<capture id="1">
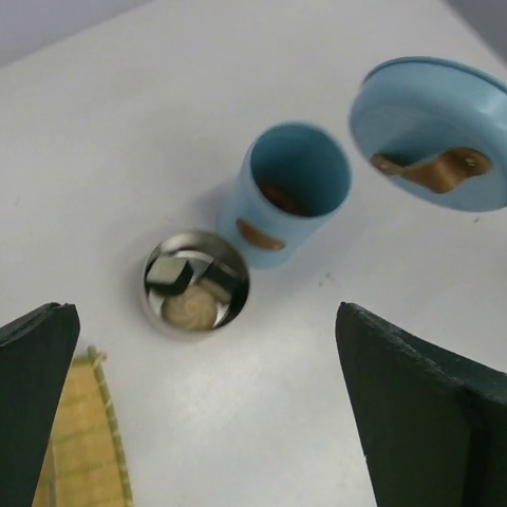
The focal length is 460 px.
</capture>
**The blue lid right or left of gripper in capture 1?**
Right

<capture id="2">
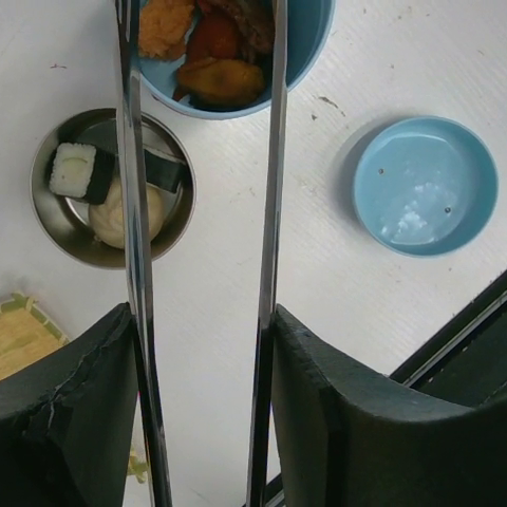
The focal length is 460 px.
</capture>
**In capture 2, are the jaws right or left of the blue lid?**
Left

